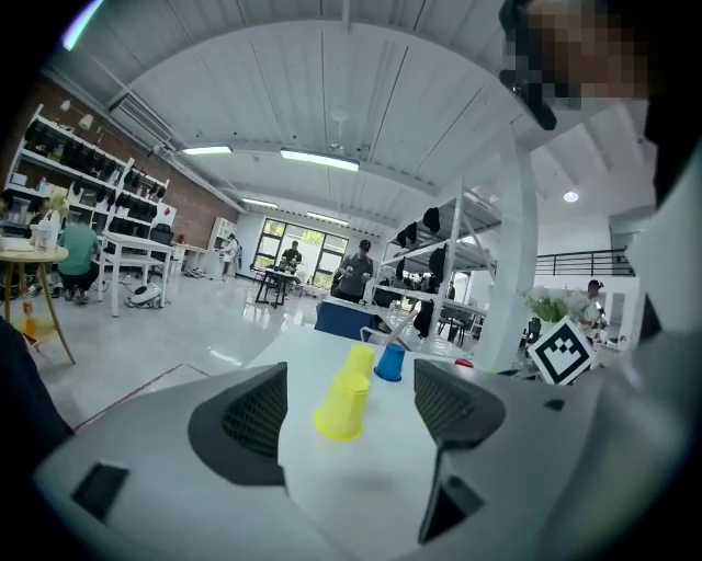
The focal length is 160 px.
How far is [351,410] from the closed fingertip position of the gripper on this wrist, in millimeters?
118

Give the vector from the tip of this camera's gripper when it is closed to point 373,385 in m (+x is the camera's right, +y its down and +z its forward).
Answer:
(0.039, 0.169, 0.210)

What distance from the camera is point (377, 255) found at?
15.090 feet

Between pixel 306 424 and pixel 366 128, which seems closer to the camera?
pixel 306 424

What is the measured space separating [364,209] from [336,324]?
11.166ft

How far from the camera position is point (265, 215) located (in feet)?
14.95

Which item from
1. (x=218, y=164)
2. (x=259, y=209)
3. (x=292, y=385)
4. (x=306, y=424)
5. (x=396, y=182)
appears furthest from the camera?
(x=259, y=209)

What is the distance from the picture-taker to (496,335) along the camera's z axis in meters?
0.92

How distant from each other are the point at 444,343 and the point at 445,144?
2.36 meters

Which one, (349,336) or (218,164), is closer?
(349,336)

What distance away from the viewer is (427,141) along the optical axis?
1607 mm

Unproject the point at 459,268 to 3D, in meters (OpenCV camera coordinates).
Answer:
(1.252, -0.154, 1.727)

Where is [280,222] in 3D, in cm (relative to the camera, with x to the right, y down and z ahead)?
(-207.5, -172.6, 443.3)

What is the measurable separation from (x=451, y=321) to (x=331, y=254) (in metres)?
3.35

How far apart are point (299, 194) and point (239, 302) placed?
3159mm

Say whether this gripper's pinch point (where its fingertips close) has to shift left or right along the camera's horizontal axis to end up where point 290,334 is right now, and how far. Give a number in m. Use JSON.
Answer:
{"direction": "left", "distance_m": 0.194}

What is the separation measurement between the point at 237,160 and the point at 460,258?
179.87 inches

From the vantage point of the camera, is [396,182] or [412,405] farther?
[396,182]

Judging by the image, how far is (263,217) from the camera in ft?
15.27

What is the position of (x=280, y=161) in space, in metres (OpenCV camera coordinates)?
(-1.440, -2.441, 2.746)

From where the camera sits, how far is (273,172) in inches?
125.15

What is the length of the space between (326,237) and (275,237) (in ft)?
4.88

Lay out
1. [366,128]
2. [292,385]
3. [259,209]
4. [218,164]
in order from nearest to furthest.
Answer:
[292,385] < [366,128] < [218,164] < [259,209]

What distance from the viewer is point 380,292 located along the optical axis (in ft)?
9.79

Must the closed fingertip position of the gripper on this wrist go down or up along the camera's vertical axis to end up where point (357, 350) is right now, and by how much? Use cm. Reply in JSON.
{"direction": "down", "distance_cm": 7.9}

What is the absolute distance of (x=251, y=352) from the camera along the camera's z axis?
4.986 feet

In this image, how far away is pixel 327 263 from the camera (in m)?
4.46
